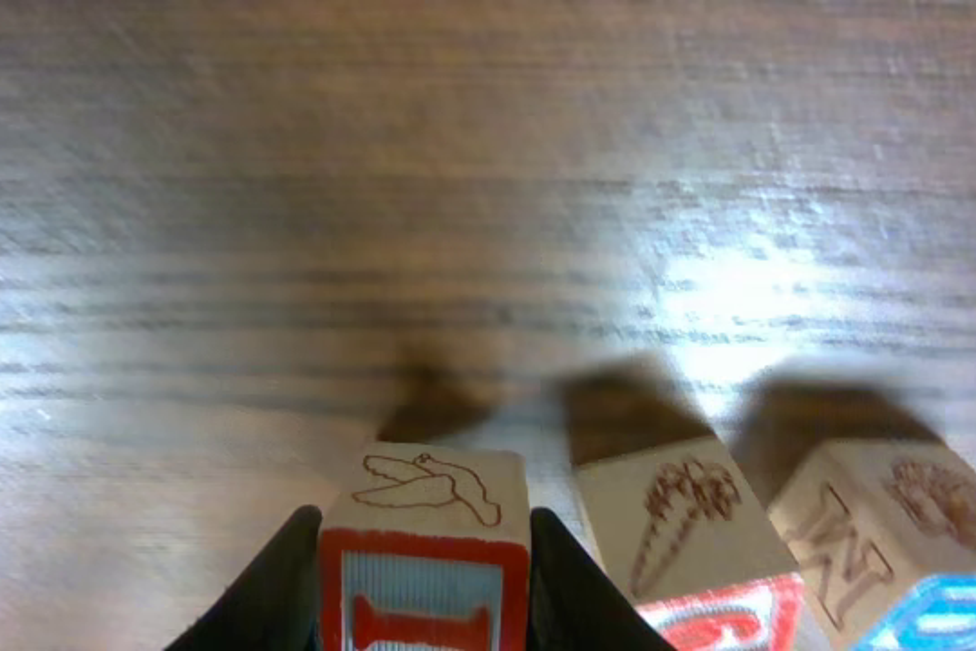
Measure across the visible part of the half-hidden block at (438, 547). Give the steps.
Actual size ~ 2.8 cm
Opposite edges: (319, 547), (528, 547)
Size in the image = 528 - 319 = 209 px
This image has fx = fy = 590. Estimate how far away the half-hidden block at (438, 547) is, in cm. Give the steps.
Depth = focal length * actual size / size in the image = 590 * 2.8 / 209 = 7.9 cm
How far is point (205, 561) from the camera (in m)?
0.13
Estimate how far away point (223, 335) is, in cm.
9.8
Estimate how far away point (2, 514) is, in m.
0.12
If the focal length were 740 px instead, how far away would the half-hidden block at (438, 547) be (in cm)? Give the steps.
Depth = focal length * actual size / size in the image = 740 * 2.8 / 209 = 9.9 cm
